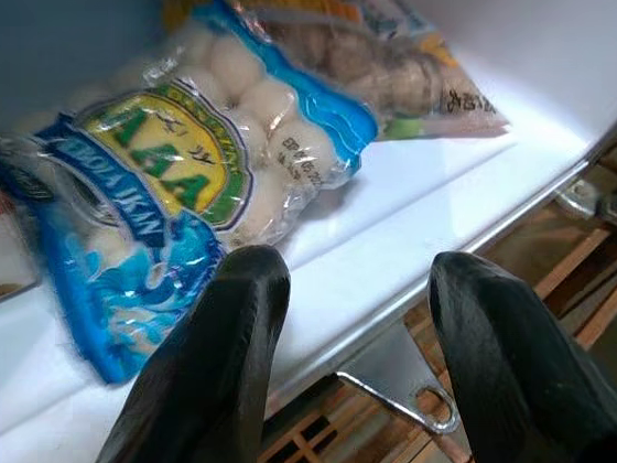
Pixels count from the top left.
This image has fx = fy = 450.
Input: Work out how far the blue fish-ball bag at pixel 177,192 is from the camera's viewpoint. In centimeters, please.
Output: 14.5
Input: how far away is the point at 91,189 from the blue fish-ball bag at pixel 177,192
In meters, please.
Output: 0.025
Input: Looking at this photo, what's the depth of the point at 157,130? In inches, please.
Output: 6.0
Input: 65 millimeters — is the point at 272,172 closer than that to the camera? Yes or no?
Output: no
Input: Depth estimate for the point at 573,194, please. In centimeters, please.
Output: 26.9
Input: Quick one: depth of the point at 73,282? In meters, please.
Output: 0.129
